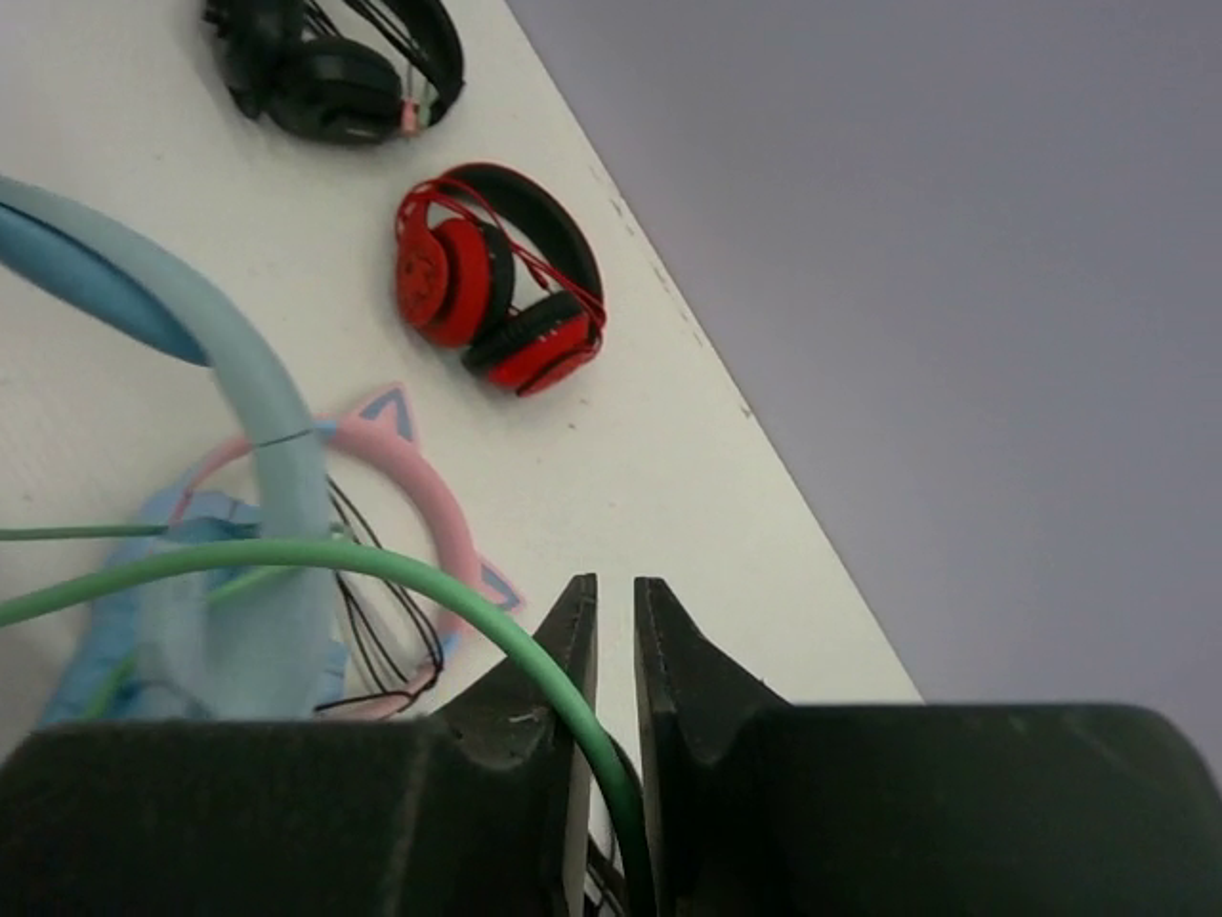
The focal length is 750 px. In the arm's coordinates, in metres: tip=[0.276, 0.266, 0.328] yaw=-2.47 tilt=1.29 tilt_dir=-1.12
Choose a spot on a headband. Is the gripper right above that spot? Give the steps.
Headband: at (86, 258)
Where the gripper would land: (225, 694)
Offset right in the picture ≈ -0.097 m
Offset up in the picture ≈ 0.069 m
Picture right, in the arm's axes = (cos(yaw), sin(yaw)) = (cos(-2.47), sin(-2.47)) = (-0.783, -0.622)
Picture up, in the arm's axes = (-sin(yaw), cos(yaw)) = (0.622, -0.783)
Move = offset right * picture right + offset up * picture up = -0.097 * (-0.783, -0.622) + 0.069 * (0.622, -0.783) = (0.119, 0.006) m
Goal = tip + move = (0.276, 0.266) + (0.119, 0.006) = (0.395, 0.272) m
Length of the move = sqrt(0.119^2 + 0.006^2) = 0.119 m
Lined up (within 0.02 m)? 0.119 >= 0.02, so no
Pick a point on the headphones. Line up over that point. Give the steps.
Headphones: at (455, 262)
Where the gripper would land: (225, 694)
Offset right in the picture ≈ 0.075 m
Offset up in the picture ≈ 0.263 m
Picture right, in the arm's axes = (cos(yaw), sin(yaw)) = (cos(-2.47), sin(-2.47)) = (-0.783, -0.622)
Picture up, in the arm's axes = (-sin(yaw), cos(yaw)) = (0.622, -0.783)
Move = offset right * picture right + offset up * picture up = 0.075 * (-0.783, -0.622) + 0.263 * (0.622, -0.783) = (0.105, -0.253) m
Goal = tip + move = (0.276, 0.266) + (0.105, -0.253) = (0.381, 0.013) m
Length of the move = sqrt(0.105^2 + (-0.253)^2) = 0.274 m
Lined up already (within 0.02 m)? 0.274 >= 0.02, so no
